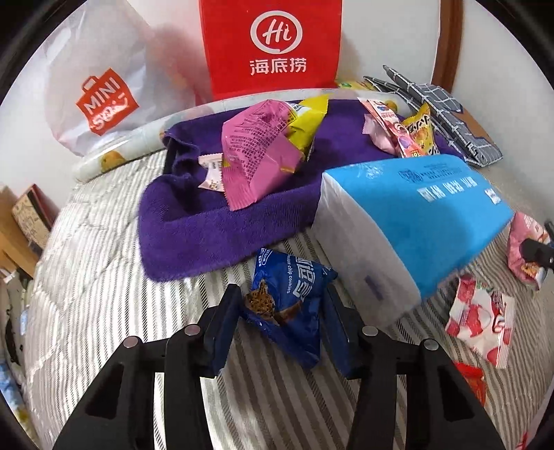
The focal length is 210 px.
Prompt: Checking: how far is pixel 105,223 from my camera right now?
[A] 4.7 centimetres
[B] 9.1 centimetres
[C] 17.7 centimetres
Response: C

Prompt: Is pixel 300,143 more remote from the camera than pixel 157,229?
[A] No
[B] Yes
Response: B

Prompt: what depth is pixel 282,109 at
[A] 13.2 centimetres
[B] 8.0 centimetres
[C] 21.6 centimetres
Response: A

